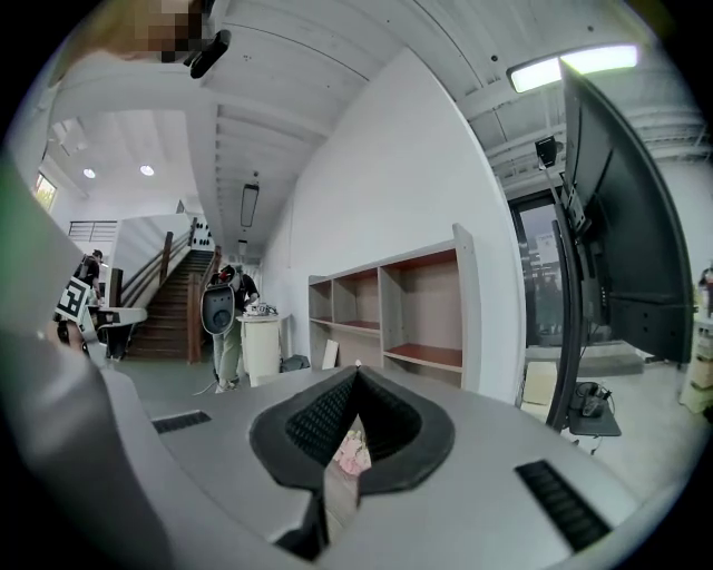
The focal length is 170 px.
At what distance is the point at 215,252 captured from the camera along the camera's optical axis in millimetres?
3326

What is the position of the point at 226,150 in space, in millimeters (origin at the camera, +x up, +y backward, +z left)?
(1564, -1351, 1552)

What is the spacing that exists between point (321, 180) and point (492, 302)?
4.939 feet

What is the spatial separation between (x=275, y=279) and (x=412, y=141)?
2.51 meters

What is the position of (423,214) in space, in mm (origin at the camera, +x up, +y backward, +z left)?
(250, -556, -233)

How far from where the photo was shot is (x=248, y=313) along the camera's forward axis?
136.9cm

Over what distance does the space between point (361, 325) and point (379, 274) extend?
0.797ft

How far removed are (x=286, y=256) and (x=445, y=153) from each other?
1.99 metres

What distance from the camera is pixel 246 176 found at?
6.026 ft

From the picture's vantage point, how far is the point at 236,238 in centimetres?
354.8

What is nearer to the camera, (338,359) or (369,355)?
(369,355)

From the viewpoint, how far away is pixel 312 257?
133.7 centimetres

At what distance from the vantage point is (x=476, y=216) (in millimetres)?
414

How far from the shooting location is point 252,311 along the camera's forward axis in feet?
4.64

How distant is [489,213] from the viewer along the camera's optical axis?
0.38m

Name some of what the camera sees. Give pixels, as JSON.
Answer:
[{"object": "pink flowers", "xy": [351, 450]}]

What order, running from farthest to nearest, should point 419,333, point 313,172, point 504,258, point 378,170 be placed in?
point 313,172
point 378,170
point 419,333
point 504,258

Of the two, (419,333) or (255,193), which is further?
(255,193)
